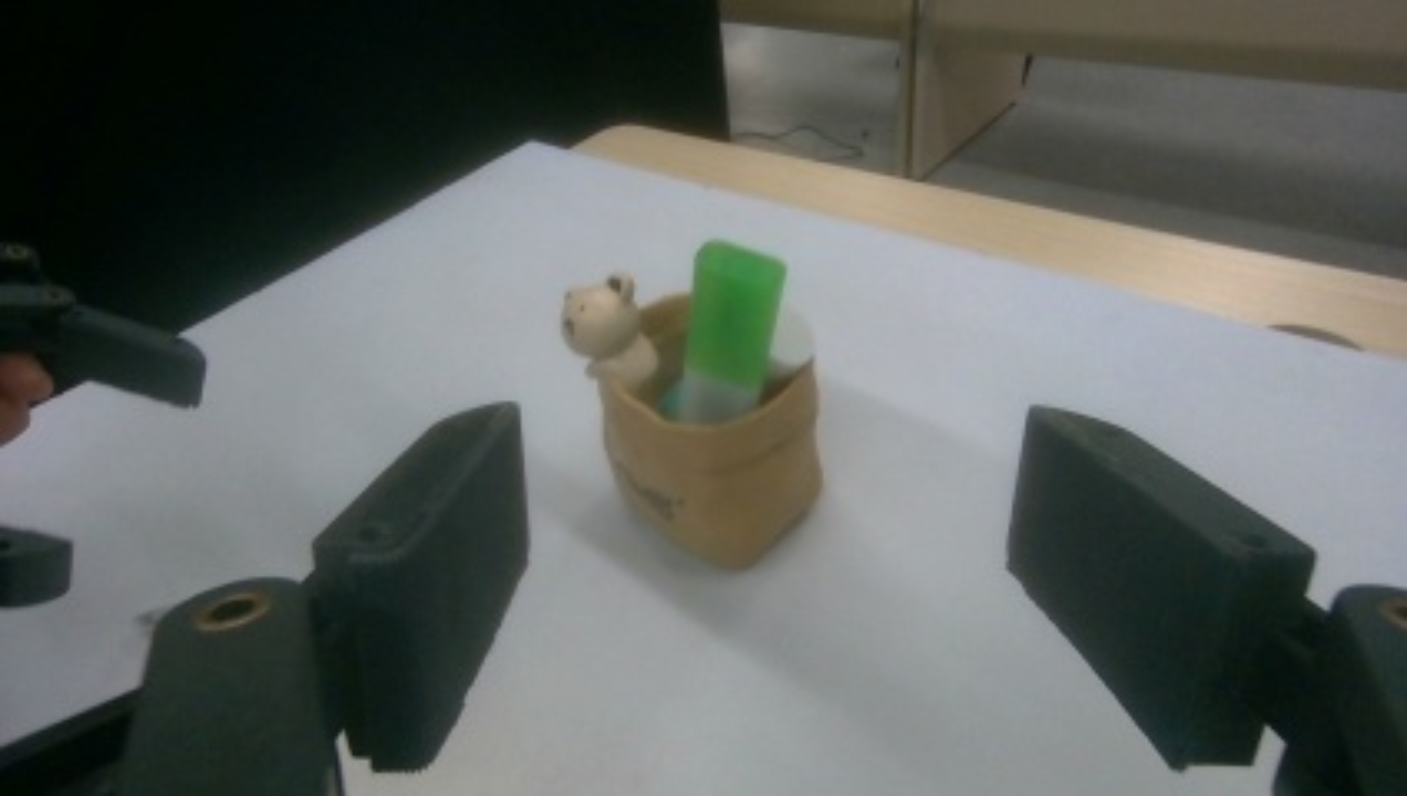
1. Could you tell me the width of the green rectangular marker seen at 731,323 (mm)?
25
